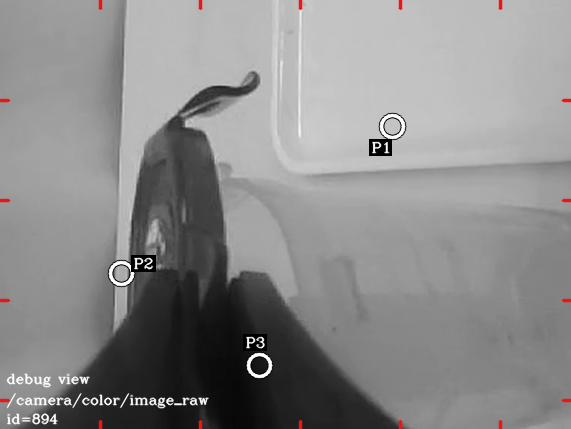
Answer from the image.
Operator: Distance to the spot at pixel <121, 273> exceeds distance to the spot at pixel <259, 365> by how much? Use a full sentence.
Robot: Taking the spot at pixel <259, 365> as the reference, the spot at pixel <121, 273> is farther away by 0.564m.
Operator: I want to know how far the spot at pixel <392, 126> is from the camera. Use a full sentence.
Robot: The camera depth at the spot at pixel <392, 126> is 0.377m.
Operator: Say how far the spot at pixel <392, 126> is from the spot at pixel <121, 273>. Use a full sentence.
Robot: Measured point to point, the spot at pixel <392, 126> and the spot at pixel <121, 273> are 0.352m apart.
